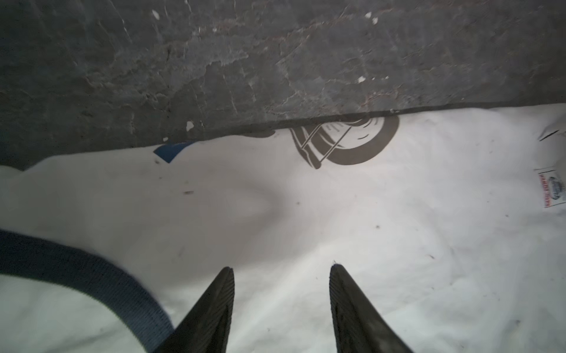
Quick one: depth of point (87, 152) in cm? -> 11.8 cm
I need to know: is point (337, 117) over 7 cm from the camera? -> Yes
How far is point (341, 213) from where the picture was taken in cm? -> 15.0 cm
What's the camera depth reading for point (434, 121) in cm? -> 18.4 cm
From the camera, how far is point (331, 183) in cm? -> 15.1 cm
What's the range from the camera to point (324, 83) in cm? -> 16.0 cm
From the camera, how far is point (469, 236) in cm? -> 18.0 cm
